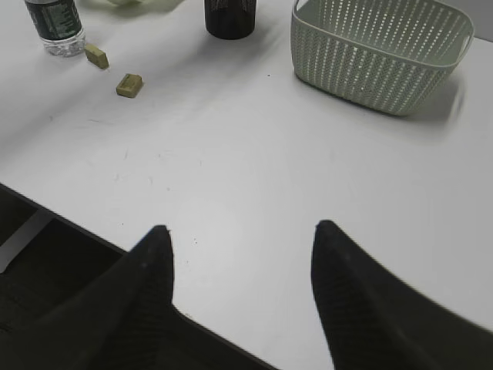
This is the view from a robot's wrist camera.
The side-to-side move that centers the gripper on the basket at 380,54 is 6.2 inches right.
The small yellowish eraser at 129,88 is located 16.1 inches from the end effector's fingertips.
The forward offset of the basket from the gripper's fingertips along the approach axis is 13.0 inches.
